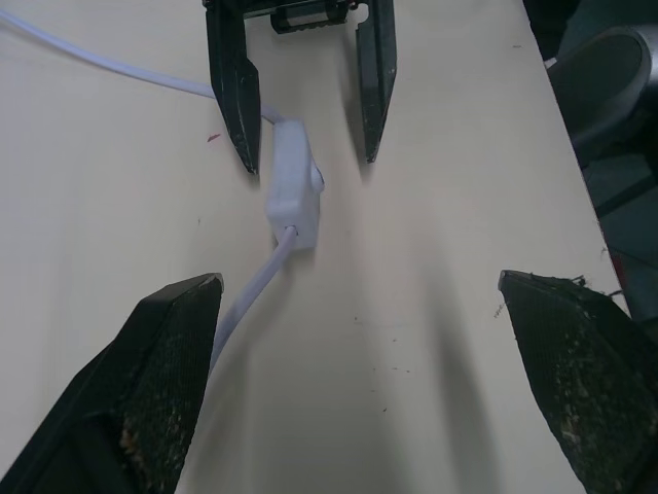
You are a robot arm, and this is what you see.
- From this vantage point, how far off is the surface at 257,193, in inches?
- 7.2 in.
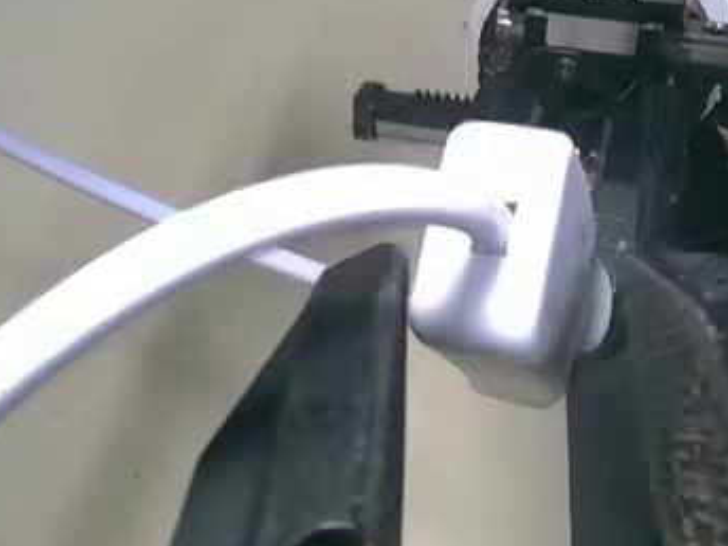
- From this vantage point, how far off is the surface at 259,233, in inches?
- 2.8 in.
